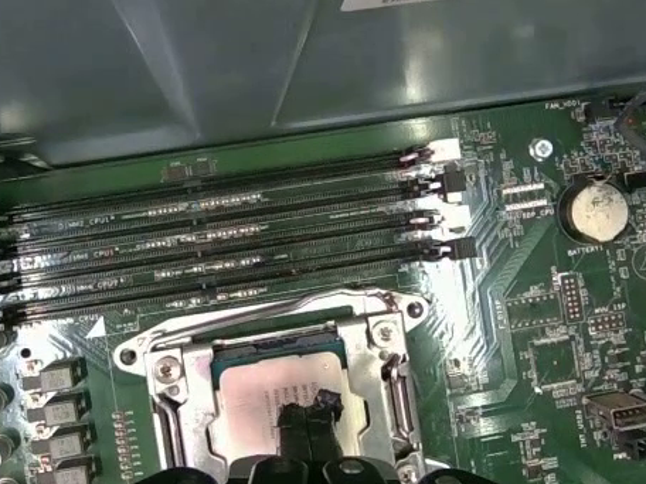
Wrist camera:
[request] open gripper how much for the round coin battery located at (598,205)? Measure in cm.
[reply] I'd say 2.3 centimeters.
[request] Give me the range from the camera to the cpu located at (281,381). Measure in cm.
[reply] Roughly 17.7 centimeters.
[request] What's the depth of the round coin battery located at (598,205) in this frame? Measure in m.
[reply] Looks like 0.188 meters.
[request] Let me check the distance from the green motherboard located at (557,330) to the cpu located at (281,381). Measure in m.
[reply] The distance is about 0.097 meters.
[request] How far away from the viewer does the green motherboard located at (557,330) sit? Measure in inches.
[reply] 7.6 inches.
